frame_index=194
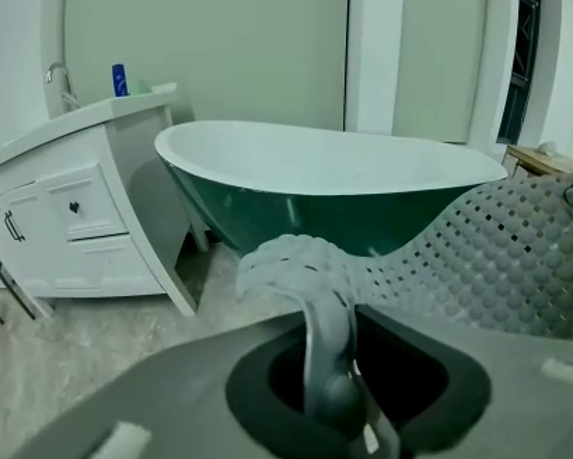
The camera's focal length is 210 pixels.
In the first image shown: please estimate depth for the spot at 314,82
88.7cm
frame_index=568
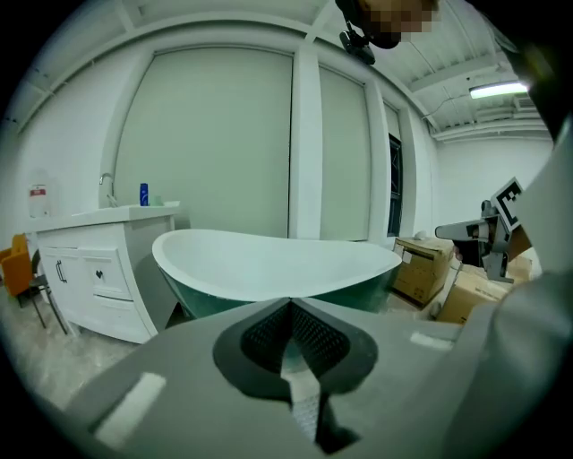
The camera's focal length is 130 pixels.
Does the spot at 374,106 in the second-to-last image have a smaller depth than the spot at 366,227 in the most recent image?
yes
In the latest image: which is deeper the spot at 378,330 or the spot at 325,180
the spot at 325,180
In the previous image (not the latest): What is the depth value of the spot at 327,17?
69.5cm
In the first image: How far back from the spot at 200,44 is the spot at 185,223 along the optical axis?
42.2cm
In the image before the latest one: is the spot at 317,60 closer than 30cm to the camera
no
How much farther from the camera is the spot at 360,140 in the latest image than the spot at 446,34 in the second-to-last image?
59.6cm
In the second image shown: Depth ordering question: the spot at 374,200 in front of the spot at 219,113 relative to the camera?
no
